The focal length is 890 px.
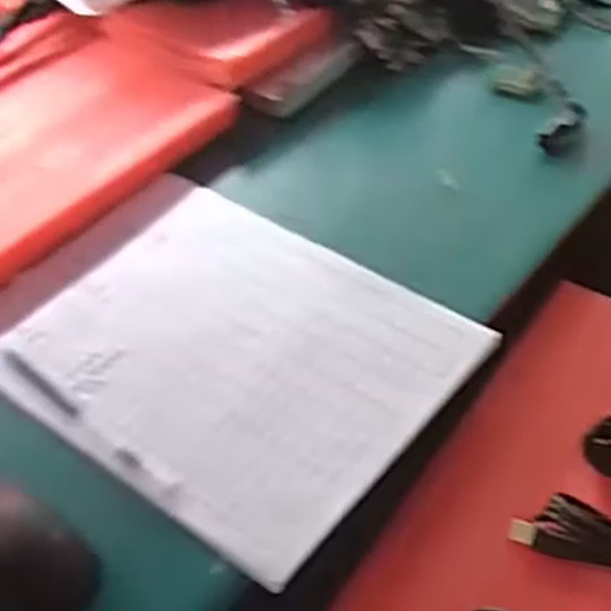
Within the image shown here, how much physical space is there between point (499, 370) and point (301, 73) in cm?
29.7

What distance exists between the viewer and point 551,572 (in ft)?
1.608

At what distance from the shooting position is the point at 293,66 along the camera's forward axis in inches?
28.41

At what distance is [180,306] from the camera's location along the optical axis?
57.9cm

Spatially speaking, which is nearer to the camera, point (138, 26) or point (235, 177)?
point (235, 177)

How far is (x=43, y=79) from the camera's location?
0.725 m

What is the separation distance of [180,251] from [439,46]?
31.1 centimetres

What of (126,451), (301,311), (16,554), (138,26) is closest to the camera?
(16,554)

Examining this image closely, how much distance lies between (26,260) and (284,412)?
0.694 feet

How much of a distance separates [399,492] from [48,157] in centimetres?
36.8

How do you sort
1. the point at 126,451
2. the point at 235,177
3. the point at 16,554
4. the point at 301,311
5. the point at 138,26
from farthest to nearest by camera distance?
the point at 138,26 → the point at 235,177 → the point at 301,311 → the point at 126,451 → the point at 16,554

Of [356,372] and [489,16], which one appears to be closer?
[356,372]

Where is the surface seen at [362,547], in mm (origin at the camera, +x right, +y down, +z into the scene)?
(33, 140, 505)

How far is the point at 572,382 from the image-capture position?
0.582m

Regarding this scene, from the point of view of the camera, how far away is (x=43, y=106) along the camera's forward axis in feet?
2.335

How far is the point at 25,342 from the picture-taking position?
0.571m

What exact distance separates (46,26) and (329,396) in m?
0.417

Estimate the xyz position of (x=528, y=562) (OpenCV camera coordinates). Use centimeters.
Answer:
(12.8, 14.8, 49.5)

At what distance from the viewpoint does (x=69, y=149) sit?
0.697m

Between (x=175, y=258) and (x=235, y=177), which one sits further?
(x=235, y=177)

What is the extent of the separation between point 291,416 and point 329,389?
0.092 ft

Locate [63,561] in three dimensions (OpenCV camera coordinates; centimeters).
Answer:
(-12.1, 12.9, 44.6)

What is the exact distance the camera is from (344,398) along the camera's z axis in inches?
20.44
